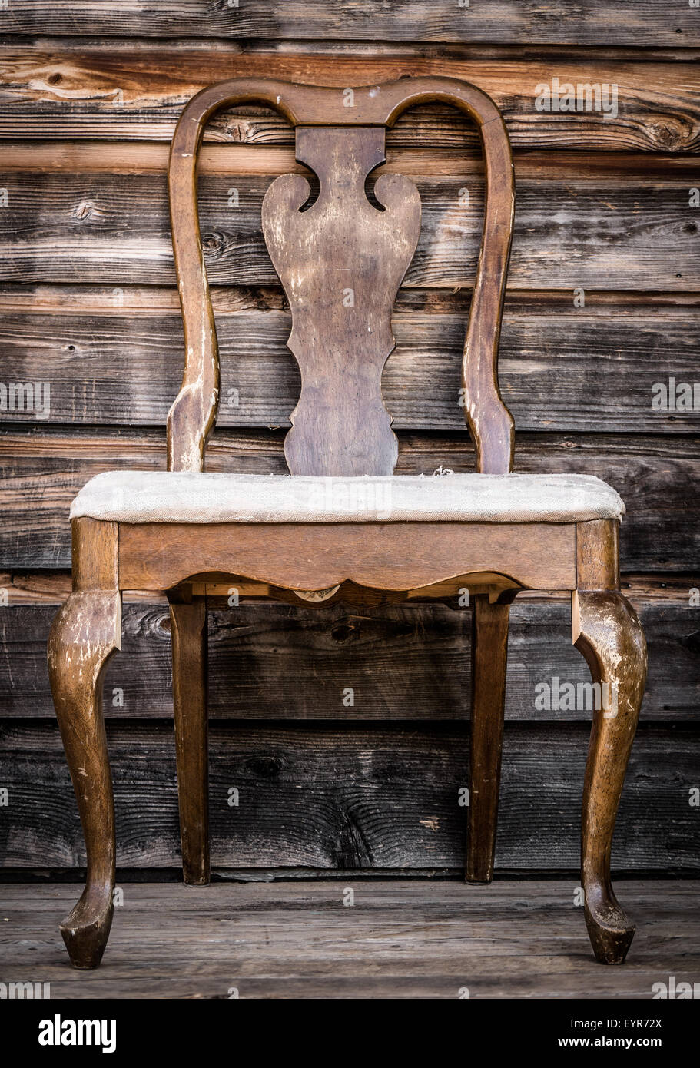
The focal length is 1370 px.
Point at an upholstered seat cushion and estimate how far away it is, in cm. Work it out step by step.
Location: (344, 497)
Endpoints: (75, 501), (618, 497)
Size in pixels = sqrt((618 - 75)^2 + (501 - 497)^2) = 543 px
True size: about 50.9 cm
Distance from the camera = focal length * true size / size in pixels = 1370 * 50.9 / 543 = 128.4 cm
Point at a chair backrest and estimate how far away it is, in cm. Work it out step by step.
Location: (341, 273)
Endpoints: (341, 474), (344, 90)
Size in pixels = sqrt((344 - 341)^2 + (474 - 90)^2) = 384 px
True size: about 45.4 cm
Distance from the camera = focal length * true size / size in pixels = 1370 * 45.4 / 384 = 162.0 cm
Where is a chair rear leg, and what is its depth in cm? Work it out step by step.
Location: (191, 734)
Endpoints: (187, 604), (196, 886)
Size in pixels = sqrt((196 - 187)^2 + (886 - 604)^2) = 282 px
True size: about 32.1 cm
Distance from the camera = focal length * true size / size in pixels = 1370 * 32.1 / 282 = 155.9 cm
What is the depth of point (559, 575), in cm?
129.2
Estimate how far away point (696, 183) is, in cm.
177.0
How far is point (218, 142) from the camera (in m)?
1.740
